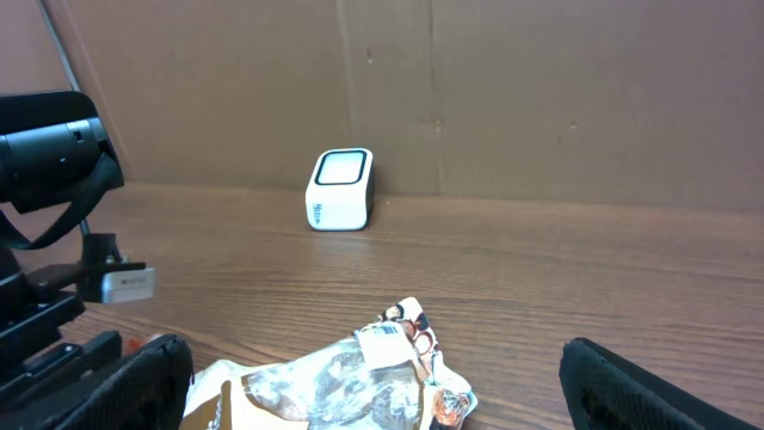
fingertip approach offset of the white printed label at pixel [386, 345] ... 16.6 centimetres
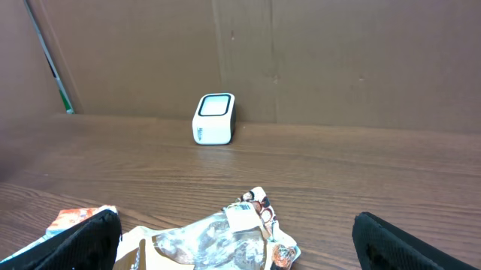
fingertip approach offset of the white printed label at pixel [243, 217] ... 16.6 centimetres
